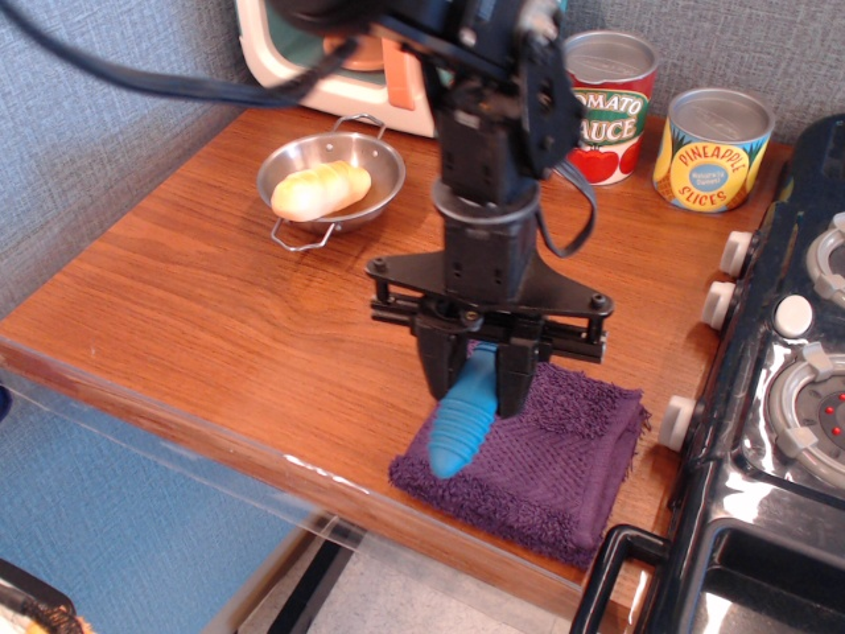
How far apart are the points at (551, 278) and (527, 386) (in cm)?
4.7
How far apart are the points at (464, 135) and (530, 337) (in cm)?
9.0
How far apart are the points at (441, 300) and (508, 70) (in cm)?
11.2
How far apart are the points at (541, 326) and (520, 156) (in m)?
0.076
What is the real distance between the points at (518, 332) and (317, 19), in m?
0.167
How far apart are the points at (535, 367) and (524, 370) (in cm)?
0.4
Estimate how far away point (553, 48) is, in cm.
25.3
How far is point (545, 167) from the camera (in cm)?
28.2
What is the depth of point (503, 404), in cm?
35.0
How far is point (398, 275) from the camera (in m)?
0.333
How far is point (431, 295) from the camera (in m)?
0.339
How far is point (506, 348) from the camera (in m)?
0.326
